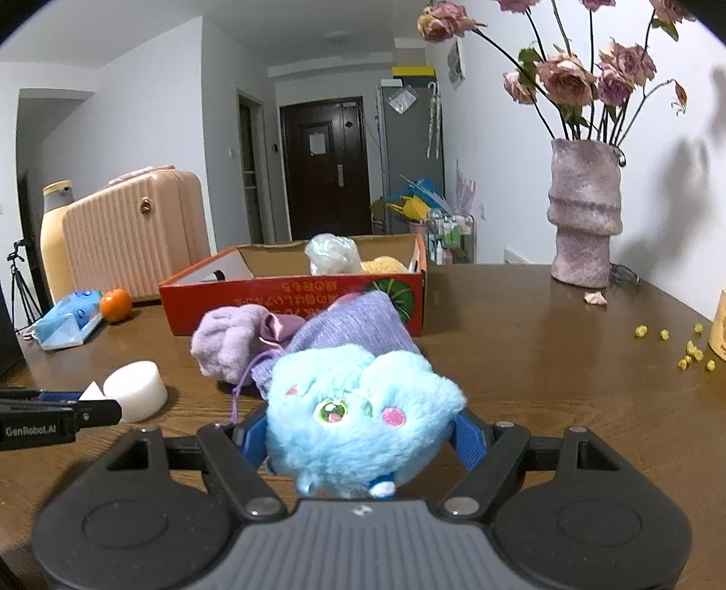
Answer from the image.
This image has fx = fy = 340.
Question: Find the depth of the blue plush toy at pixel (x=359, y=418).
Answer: Around 0.111 metres

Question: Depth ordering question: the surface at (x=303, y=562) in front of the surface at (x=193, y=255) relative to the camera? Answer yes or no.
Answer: Yes

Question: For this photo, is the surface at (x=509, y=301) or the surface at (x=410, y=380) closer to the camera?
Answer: The surface at (x=410, y=380)

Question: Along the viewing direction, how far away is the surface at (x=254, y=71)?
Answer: Around 3.038 metres

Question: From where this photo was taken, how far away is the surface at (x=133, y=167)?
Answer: Around 2.279 metres

